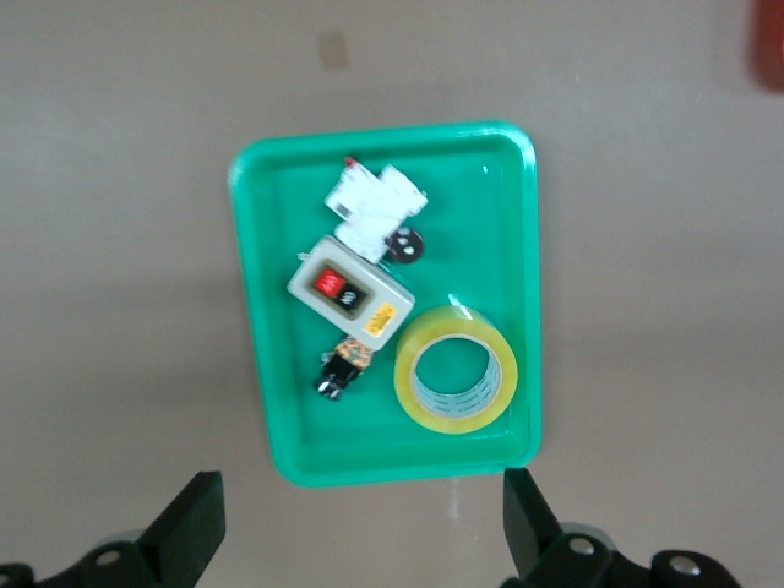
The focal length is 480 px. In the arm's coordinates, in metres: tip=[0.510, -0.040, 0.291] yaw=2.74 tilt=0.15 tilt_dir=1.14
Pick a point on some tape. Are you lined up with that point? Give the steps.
Tape: pixel (467, 410)
Spot straight below the gripper: (384, 303)
Offset right in the image ~ 0.074 m
Offset up in the image ~ -0.108 m
Image right, in the arm's axes = (cos(yaw), sin(yaw)) = (cos(2.74), sin(2.74)) = (-0.920, 0.391)
Image up, in the arm's axes = (-sin(yaw), cos(yaw)) = (-0.391, -0.920)
Move = offset right * image right + offset up * image up = 0.074 * (-0.920, 0.391) + (-0.108) * (-0.391, -0.920) = (-0.026, 0.128) m
Target = tip + move = (0.510, -0.040) + (-0.026, 0.128) = (0.484, 0.088) m
Length of the move = sqrt((-0.026)**2 + 0.128**2) = 0.131 m
Lined up (within 0.02 m)? 0.131 >= 0.02, so no
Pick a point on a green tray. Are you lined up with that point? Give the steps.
Green tray: pixel (474, 168)
Spot straight below the gripper: (384, 303)
Offset right in the image ~ 0.082 m
Offset up in the image ~ 0.112 m
Image right, in the arm's axes = (cos(yaw), sin(yaw)) = (cos(2.74), sin(2.74)) = (-0.920, 0.391)
Image up, in the arm's axes = (-sin(yaw), cos(yaw)) = (-0.391, -0.920)
Move = offset right * image right + offset up * image up = 0.082 * (-0.920, 0.391) + 0.112 * (-0.391, -0.920) = (-0.119, -0.071) m
Target = tip + move = (0.510, -0.040) + (-0.119, -0.071) = (0.391, -0.111) m
Length of the move = sqrt((-0.119)**2 + (-0.071)**2) = 0.139 m
Lined up (within 0.02 m)? 0.139 >= 0.02, so no
